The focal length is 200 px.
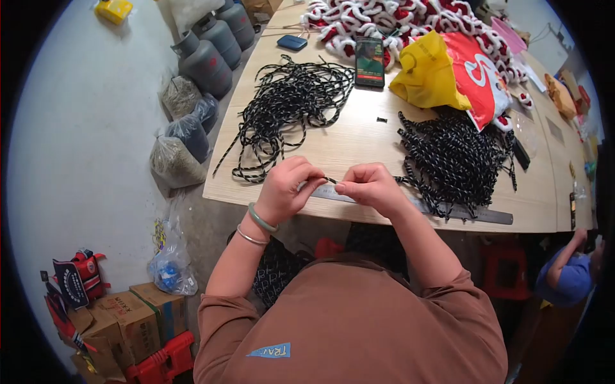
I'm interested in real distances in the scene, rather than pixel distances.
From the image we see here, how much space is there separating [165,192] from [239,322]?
4.329ft

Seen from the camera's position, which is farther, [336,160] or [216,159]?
[216,159]

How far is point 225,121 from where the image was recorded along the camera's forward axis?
0.477 m

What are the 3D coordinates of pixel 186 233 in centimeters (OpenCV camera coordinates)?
(-89.0, 31.9, 122.3)

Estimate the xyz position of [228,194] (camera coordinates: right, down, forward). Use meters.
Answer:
(-0.188, 0.010, 0.434)

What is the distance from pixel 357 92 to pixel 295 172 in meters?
0.301

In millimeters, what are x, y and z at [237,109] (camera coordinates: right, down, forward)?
(-192, -215, 474)

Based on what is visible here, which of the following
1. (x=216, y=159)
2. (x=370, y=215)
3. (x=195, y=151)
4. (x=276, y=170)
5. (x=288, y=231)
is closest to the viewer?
(x=276, y=170)

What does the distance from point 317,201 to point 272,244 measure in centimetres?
31.4

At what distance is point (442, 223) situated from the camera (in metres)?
0.347

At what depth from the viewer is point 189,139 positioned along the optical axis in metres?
1.128

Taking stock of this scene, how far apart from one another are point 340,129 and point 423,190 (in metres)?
0.222

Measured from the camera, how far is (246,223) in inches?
12.60

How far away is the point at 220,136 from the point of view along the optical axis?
1.534 feet

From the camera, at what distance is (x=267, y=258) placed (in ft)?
1.906

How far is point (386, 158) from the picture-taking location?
0.401 m

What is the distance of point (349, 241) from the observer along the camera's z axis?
1.961ft

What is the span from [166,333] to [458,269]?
4.709ft

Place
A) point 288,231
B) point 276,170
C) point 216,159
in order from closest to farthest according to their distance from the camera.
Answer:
point 276,170
point 216,159
point 288,231

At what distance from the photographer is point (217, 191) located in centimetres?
44.0

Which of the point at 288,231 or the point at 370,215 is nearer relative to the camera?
the point at 370,215

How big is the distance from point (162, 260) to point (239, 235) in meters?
1.119
